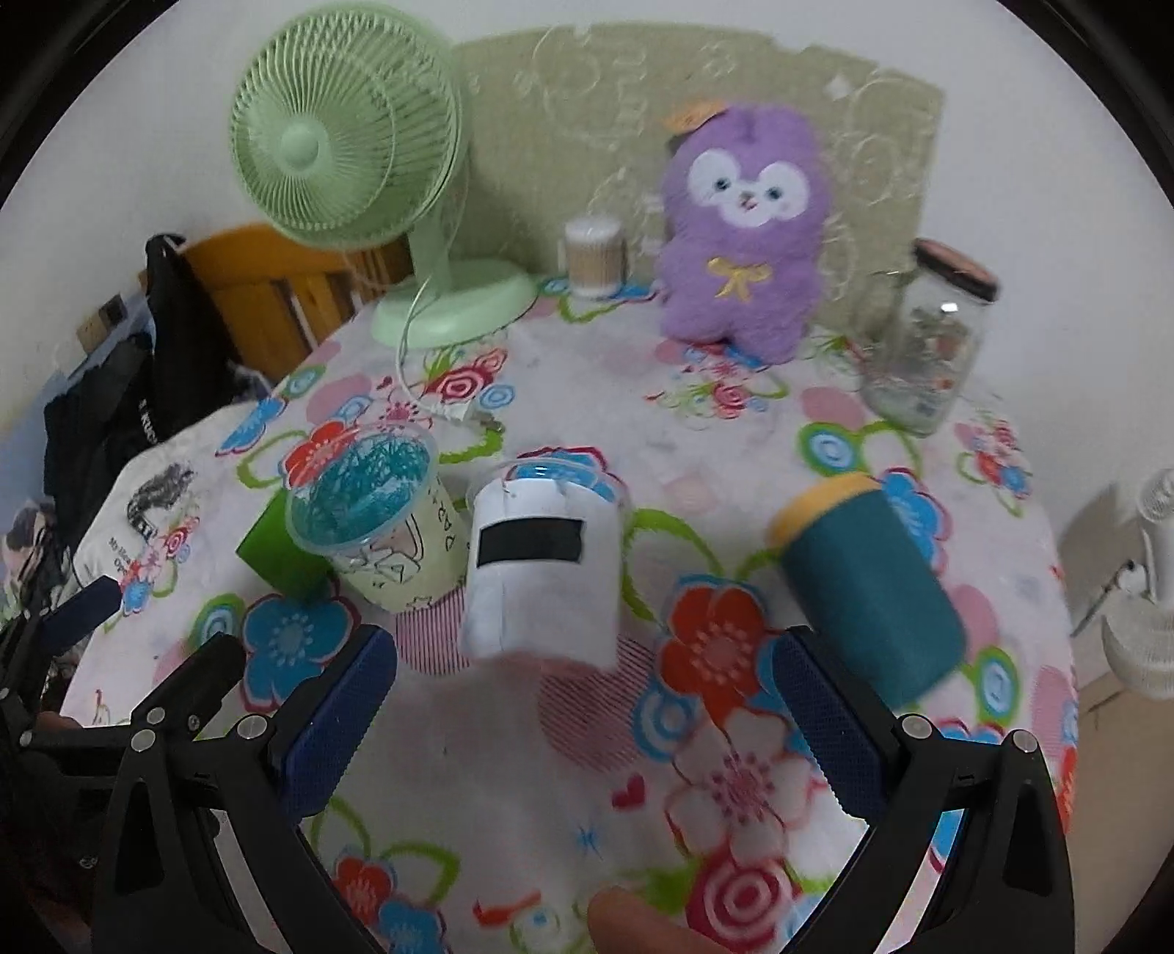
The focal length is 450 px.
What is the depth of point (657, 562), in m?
0.231
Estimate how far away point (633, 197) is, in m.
0.363
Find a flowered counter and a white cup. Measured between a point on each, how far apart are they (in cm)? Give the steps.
Flowered counter: pixel (513, 770), depth: about 16.8 cm
White cup: pixel (539, 569), depth: about 16.0 cm
Gap in the image plane: about 9.3 cm
Depth gap = 16.8 - 16.0 = 0.8 cm
Distance = sqrt(gap in the image plane^2 + depth gap^2) = sqrt(9.3^2 + 0.8^2) = 9.3 cm
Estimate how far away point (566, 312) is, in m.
0.401
